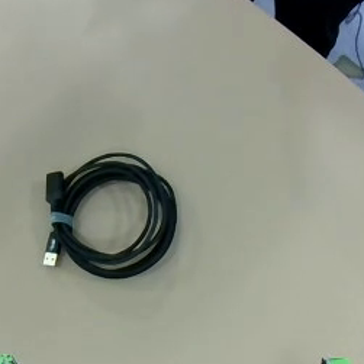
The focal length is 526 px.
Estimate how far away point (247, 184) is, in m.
0.554
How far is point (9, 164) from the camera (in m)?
0.540
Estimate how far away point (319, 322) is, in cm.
51.6
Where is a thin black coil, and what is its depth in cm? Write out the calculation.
Position in the image: (158, 222)
Opposite edges: (49, 214), (175, 217)
Apparent size = sqrt((175 - 49)**2 + (217 - 214)**2) = 126 px
True size ~ 12.4 cm
Distance = focal length * true size / apparent size = 526 * 12.4 / 126 = 51.8 cm
